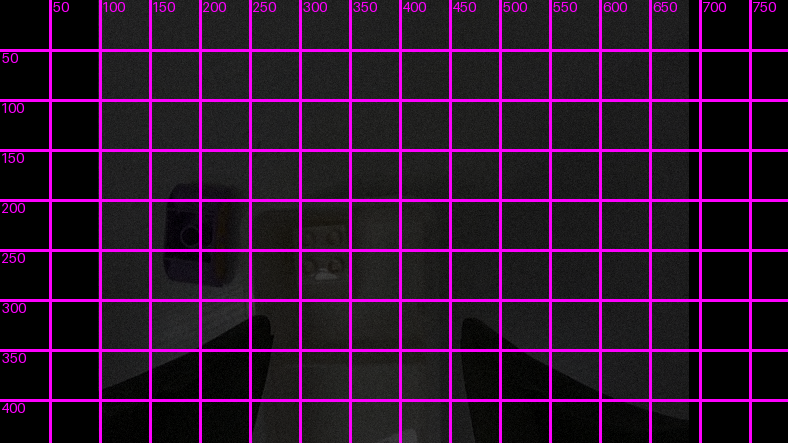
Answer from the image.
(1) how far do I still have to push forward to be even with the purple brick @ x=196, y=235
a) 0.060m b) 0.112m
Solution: b
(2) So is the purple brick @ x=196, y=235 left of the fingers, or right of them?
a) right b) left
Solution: b
